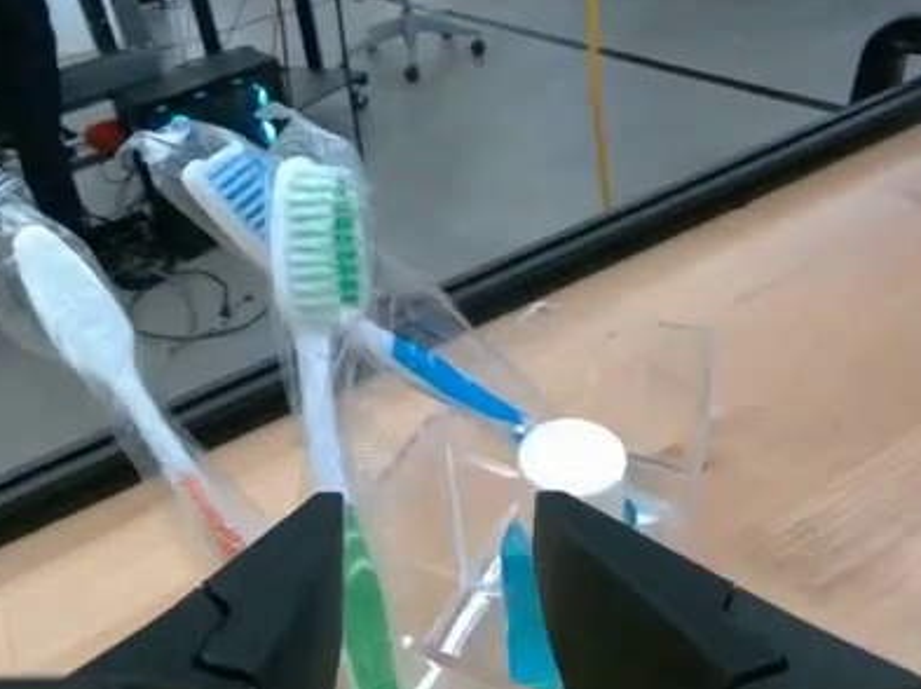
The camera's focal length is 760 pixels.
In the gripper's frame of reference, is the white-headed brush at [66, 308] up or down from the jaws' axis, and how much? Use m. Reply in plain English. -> In the gripper's own frame, the vertical correction needed to align with the white-headed brush at [66, 308] is 0.023 m up.
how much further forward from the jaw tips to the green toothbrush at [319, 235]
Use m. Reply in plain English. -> Close to 0.040 m.
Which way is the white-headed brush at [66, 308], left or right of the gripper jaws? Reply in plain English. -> I'm going with left.
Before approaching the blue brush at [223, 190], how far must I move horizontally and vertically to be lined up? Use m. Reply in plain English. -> 0.036 m to the left and 0.041 m up should do it.
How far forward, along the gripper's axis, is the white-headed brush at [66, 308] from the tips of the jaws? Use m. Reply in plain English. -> Around 0.032 m forward.
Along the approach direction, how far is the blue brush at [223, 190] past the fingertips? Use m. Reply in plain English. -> I'd say 0.046 m.
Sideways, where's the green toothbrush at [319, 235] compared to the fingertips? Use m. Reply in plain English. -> Maybe 0.018 m to the left.
